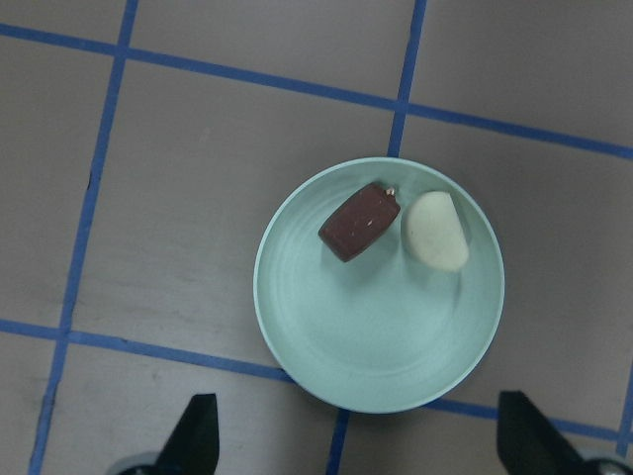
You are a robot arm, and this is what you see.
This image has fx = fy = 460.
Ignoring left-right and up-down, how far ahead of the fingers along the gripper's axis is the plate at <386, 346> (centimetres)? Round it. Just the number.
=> 22
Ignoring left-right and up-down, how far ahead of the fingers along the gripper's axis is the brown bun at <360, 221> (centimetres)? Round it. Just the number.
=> 19
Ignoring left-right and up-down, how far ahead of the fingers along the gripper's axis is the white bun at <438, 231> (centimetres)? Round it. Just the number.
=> 19
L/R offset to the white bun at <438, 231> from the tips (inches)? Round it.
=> 3 to the right
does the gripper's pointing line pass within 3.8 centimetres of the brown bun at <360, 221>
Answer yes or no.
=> No.
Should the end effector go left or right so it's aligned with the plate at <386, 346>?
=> right
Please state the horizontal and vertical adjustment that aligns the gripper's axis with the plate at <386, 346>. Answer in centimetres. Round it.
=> 4 to the right; 6 down
